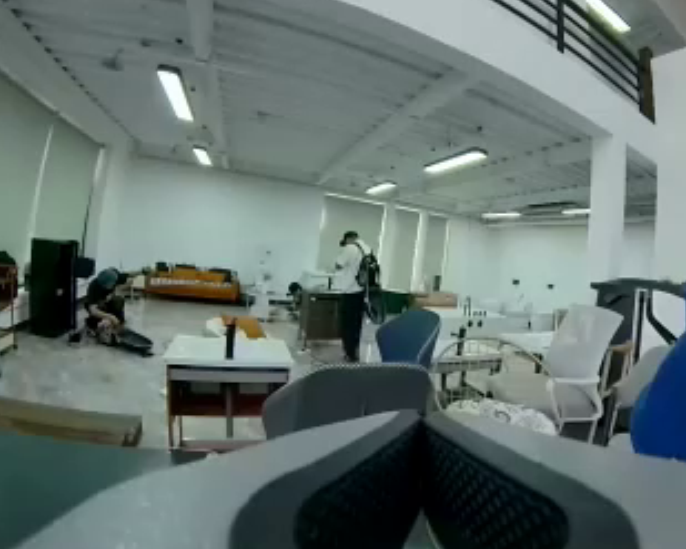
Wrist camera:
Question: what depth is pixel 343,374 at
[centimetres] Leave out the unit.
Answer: 69.9

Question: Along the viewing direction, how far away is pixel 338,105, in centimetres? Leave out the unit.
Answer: 339.0

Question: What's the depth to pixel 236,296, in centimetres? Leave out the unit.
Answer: 628.2

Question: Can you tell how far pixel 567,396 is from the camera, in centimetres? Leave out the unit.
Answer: 133.7

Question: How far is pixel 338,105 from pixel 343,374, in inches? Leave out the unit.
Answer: 132.4

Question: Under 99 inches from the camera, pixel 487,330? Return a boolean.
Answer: false

